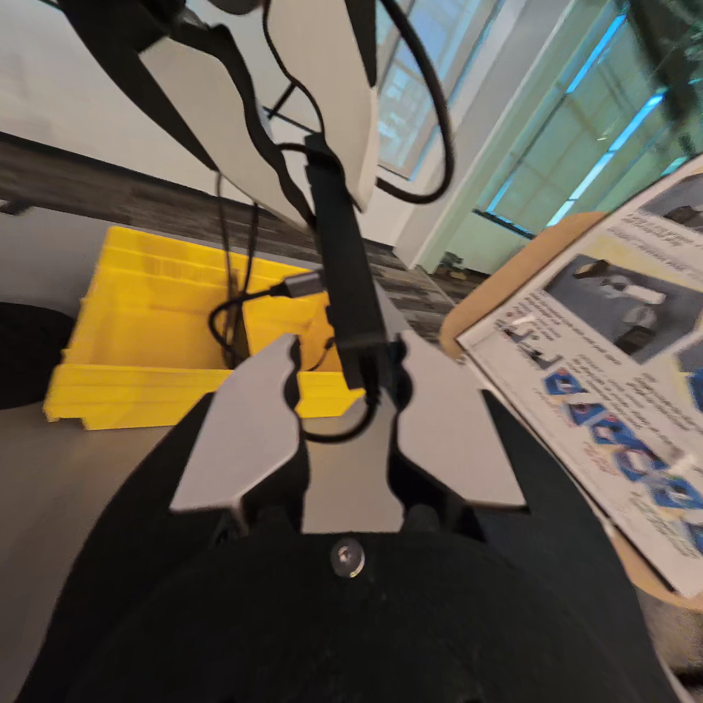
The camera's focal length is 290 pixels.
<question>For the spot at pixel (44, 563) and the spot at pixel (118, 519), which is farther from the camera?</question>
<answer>The spot at pixel (44, 563)</answer>
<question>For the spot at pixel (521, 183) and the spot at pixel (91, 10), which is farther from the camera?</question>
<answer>The spot at pixel (521, 183)</answer>
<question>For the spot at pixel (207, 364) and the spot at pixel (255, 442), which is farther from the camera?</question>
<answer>The spot at pixel (207, 364)</answer>
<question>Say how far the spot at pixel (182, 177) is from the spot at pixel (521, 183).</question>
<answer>Around 3.96 metres</answer>
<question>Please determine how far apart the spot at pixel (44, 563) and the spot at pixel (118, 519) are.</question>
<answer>Around 0.24 metres</answer>
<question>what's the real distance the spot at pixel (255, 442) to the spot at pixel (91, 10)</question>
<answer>Around 0.14 metres</answer>
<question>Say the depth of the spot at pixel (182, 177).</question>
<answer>Around 2.28 metres</answer>
